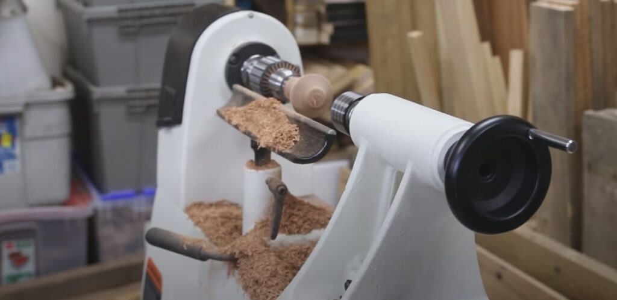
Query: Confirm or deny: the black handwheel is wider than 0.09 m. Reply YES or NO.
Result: YES
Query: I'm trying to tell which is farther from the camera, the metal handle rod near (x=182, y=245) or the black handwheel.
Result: metal handle rod
